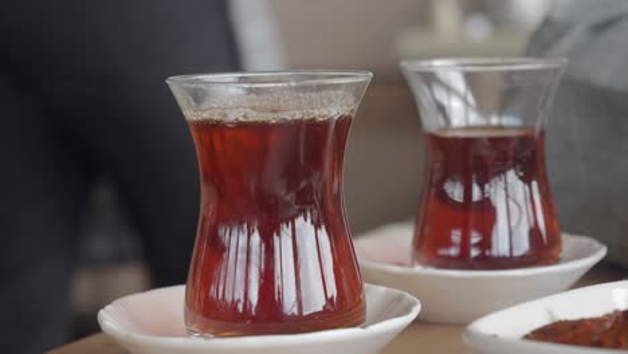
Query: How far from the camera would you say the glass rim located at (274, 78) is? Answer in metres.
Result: Maybe 0.604 m.
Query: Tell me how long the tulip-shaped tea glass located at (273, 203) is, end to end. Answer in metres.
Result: 0.083 m.
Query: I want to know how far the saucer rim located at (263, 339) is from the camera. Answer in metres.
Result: I'd say 0.547 m.
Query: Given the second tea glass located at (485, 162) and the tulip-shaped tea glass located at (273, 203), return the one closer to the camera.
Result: It looks like the tulip-shaped tea glass is nearer.
